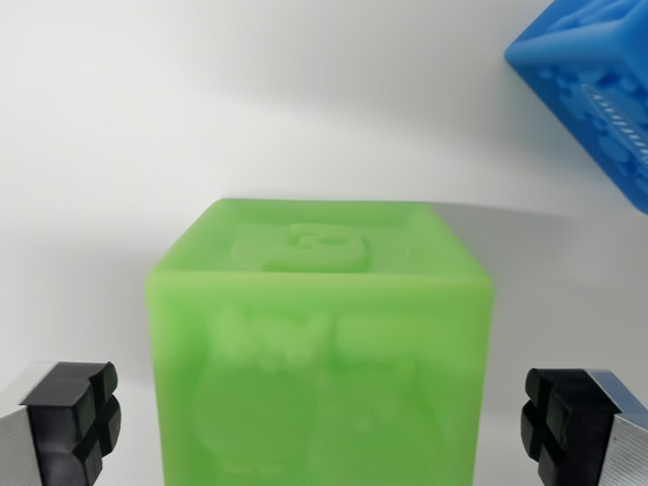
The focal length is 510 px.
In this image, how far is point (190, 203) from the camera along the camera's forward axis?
13.0 cm

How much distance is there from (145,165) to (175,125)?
0.042ft

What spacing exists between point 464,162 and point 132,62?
0.082m

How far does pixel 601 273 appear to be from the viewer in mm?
135

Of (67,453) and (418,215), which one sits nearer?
(67,453)

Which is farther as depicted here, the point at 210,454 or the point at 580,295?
the point at 580,295

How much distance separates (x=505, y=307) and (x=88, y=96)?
0.385 feet

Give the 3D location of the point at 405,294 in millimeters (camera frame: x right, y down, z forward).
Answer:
(12, 8, 82)

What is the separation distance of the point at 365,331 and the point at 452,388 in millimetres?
17

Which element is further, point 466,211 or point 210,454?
point 466,211

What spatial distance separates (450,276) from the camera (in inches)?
3.27

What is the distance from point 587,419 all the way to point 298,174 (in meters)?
0.081

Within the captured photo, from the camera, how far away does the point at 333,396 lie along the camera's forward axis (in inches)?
3.40

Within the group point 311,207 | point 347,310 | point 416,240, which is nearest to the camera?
point 347,310

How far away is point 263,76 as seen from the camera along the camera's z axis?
0.121 metres

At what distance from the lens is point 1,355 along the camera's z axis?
0.142 meters

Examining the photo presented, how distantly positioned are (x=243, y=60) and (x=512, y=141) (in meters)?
0.067

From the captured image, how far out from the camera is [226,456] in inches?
3.53

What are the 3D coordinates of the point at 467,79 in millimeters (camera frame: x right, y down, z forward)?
(32, -39, 121)

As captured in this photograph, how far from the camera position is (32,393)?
0.295 feet

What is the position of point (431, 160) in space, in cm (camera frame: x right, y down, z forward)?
(2.5, -2.1, 12.6)

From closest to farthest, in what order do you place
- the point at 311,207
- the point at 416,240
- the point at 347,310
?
the point at 347,310, the point at 416,240, the point at 311,207

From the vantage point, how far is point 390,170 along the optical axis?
12.7 cm
